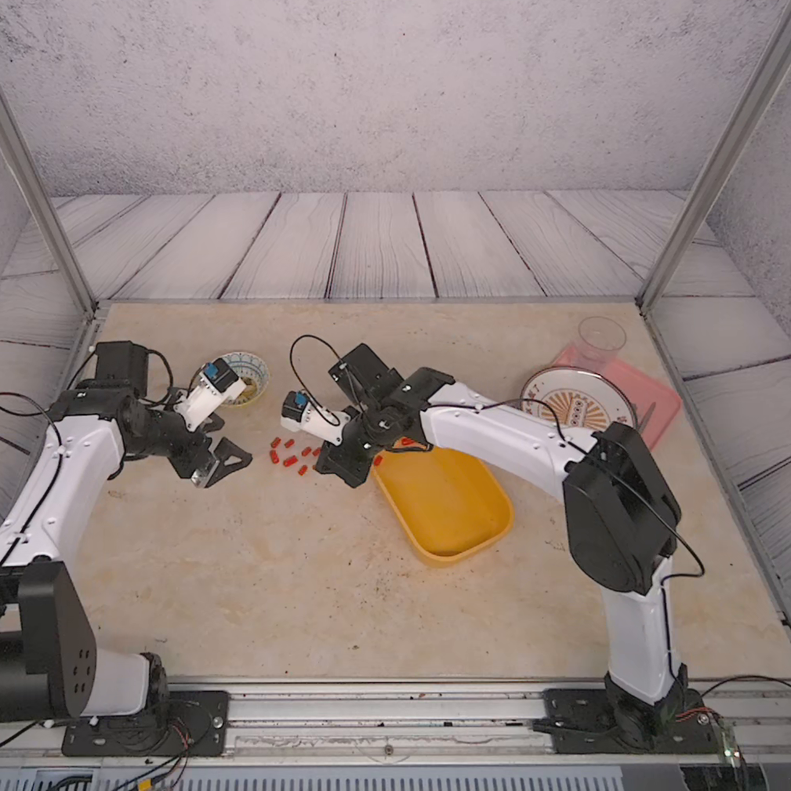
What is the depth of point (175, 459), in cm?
75.3
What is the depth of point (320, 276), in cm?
122.6
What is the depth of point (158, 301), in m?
1.26
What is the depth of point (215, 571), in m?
0.88
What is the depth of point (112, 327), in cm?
121.3
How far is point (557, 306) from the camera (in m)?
1.24
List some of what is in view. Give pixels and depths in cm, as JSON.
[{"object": "clear plastic cup", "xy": [602, 340], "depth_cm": 110.3}]
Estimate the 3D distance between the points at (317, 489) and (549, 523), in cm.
36.9
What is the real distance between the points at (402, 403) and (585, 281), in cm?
76.9
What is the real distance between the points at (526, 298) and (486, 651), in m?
0.72
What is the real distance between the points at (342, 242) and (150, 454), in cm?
60.5
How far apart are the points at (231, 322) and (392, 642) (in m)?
0.67
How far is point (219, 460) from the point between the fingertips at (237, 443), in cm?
9.8
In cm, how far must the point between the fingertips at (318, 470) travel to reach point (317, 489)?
10.0
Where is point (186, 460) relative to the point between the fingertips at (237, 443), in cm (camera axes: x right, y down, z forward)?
-4.8, 0.6, -9.5
